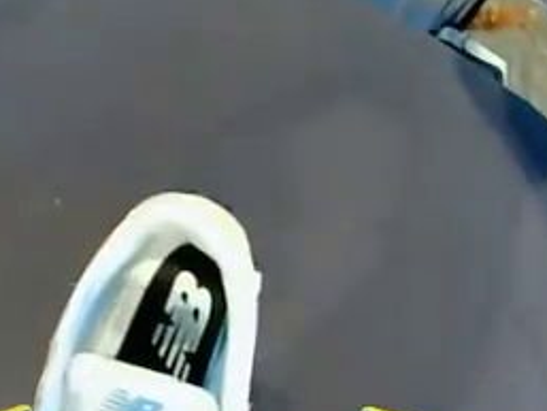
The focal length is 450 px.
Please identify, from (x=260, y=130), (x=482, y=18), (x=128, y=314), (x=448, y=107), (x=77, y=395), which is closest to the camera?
(x=77, y=395)

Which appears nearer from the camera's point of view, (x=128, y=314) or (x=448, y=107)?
(x=128, y=314)

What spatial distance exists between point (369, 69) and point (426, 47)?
0.079 meters

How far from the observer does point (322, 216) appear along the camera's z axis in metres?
0.317

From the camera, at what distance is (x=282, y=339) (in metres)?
0.282

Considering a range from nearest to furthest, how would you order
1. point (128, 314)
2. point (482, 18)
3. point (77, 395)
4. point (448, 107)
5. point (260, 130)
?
point (77, 395)
point (128, 314)
point (260, 130)
point (448, 107)
point (482, 18)

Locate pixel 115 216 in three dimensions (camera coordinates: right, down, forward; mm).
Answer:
(-104, 6, 287)

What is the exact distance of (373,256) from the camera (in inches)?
12.40

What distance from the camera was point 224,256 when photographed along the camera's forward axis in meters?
0.181

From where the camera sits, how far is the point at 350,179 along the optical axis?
33.2 centimetres

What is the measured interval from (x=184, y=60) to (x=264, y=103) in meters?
0.073

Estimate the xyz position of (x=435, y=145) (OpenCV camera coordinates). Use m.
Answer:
(0.137, -0.051, 0.361)

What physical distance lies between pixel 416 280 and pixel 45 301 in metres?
0.258

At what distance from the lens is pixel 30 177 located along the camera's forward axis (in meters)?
0.284

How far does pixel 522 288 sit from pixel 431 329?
0.338ft

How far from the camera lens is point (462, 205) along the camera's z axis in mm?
347

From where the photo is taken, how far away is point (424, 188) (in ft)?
1.129

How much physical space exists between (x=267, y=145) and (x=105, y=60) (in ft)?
0.479

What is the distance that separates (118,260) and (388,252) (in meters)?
0.198

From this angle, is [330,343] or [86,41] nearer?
[330,343]

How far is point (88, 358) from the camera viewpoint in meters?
0.167

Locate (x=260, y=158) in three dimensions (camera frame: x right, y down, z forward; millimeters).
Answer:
(-9, -34, 323)
